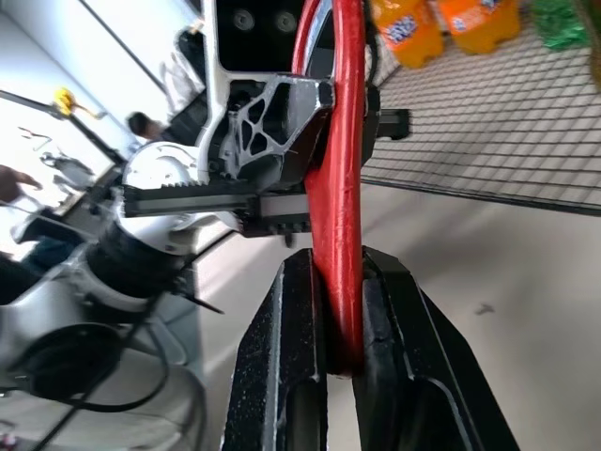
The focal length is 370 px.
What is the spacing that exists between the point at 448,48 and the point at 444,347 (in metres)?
0.466

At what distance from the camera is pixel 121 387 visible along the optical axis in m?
0.302

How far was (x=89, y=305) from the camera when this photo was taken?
267 millimetres

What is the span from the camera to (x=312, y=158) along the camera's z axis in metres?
0.092

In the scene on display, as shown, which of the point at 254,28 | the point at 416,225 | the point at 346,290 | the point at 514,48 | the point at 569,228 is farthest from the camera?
the point at 514,48

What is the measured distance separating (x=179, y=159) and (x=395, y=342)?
198 mm

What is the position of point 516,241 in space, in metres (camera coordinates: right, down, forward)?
(0.124, 0.009, 0.205)

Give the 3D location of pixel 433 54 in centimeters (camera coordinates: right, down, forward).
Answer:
(16.7, -20.6, 44.2)

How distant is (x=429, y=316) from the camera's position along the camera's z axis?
65 millimetres

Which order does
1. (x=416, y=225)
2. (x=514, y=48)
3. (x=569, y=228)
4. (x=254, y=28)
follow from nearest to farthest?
1. (x=254, y=28)
2. (x=569, y=228)
3. (x=416, y=225)
4. (x=514, y=48)

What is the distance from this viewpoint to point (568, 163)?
8.54 inches

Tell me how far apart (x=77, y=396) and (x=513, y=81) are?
42.1cm

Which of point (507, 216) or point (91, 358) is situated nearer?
point (507, 216)

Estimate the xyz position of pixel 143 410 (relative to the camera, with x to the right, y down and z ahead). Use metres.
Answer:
(-0.129, 0.158, 0.314)

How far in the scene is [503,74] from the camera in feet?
1.058

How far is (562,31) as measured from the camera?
11.55 inches

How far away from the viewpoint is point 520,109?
27.7 cm

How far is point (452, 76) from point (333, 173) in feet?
1.220

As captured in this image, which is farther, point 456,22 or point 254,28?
point 456,22

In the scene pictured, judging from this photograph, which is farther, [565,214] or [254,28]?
[565,214]

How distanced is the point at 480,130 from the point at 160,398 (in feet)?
1.168

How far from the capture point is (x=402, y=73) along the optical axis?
1.538 ft

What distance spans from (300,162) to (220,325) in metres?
0.270
